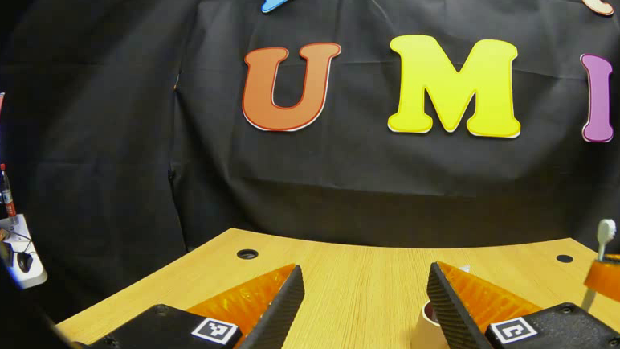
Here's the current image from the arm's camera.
- For this image, determine the depth of the spot at 418,84. I need it in inches. A rough figure will do.
- Approx. 22 inches
- For this image, determine the depth of the spot at 419,148. I need it in inches. A rough figure will do.
- Approx. 22 inches
- For this image, determine the depth of the spot at 202,229. I need it in inches. A rough figure will do.
- Approx. 30 inches
- For this image, determine the depth of the spot at 326,176. I need it in inches. A rough figure will do.
- Approx. 25 inches
- For this image, determine the depth of the spot at 220,168. I need it in inches. A rough figure will do.
- Approx. 28 inches
- For this image, determine the depth of the spot at 425,30. I need it in inches. A rough figure will do.
- Approx. 21 inches
- Quick one: depth of the spot at 401,303, in inches? A rough figure will do.
- Approx. 15 inches
